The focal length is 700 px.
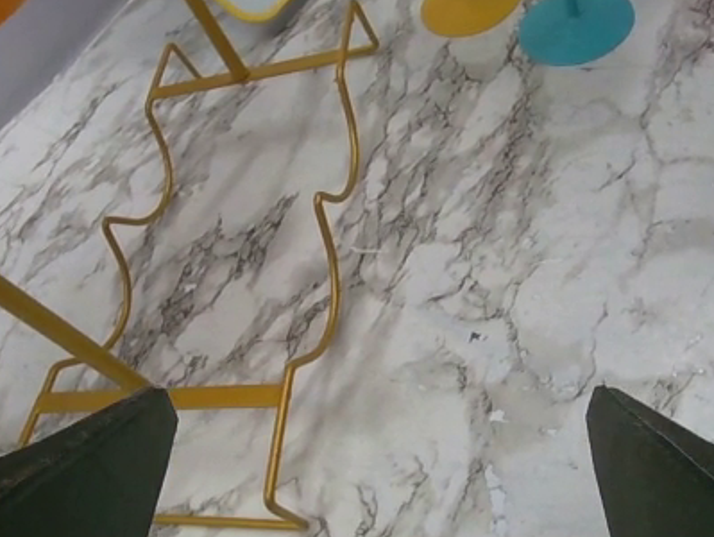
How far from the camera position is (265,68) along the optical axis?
474 mm

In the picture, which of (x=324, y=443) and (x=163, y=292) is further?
(x=163, y=292)

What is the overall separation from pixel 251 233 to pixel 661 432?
0.38 meters

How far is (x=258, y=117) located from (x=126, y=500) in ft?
1.42

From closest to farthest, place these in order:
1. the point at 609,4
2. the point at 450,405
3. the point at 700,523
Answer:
the point at 700,523 < the point at 450,405 < the point at 609,4

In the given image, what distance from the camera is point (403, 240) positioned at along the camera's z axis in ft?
1.37

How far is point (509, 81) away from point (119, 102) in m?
0.34

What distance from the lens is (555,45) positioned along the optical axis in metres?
0.46

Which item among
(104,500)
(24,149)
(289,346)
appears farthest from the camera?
(24,149)

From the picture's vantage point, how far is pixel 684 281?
33.6 centimetres

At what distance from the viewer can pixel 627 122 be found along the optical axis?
1.322ft

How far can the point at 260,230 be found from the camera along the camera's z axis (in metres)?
0.47

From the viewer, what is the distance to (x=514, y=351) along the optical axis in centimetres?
35.1

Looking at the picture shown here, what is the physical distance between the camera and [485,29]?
491 millimetres

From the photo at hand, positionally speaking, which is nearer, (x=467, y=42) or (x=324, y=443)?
(x=324, y=443)

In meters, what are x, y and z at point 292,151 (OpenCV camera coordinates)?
(-0.044, -0.080, 0.497)

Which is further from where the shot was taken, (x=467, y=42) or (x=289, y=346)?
(x=467, y=42)

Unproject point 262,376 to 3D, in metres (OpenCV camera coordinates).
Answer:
(-0.053, 0.062, 0.401)

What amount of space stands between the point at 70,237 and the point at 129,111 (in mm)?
124

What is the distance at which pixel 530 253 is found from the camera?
37.9 cm

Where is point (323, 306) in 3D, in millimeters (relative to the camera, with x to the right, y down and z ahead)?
(-19, 23, 412)

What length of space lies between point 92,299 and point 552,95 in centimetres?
33.2

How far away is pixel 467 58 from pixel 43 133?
374 mm
